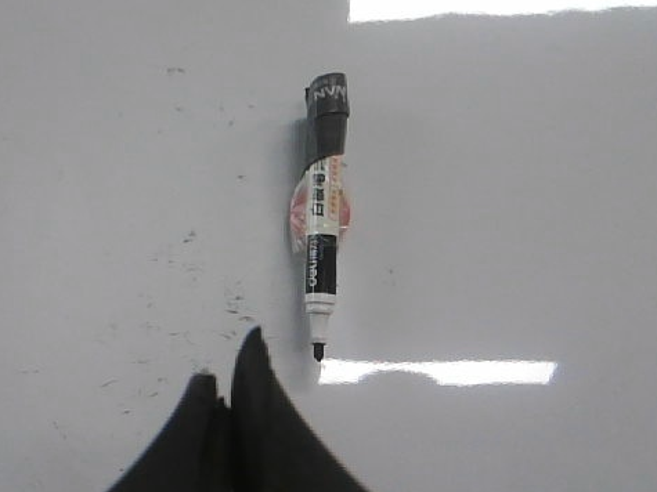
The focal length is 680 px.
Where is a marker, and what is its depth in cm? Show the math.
Location: (325, 96)
Edge pixels: (318, 361), (328, 74)
Size in the image = sqrt((328 - 318)^2 + (361 - 74)^2) = 287 px
True size ≈ 13.7 cm
Depth = focal length * true size / size in the image = 680 * 13.7 / 287 = 32.5 cm
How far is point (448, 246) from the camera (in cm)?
33.6
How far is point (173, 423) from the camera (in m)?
0.107
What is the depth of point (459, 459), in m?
0.316
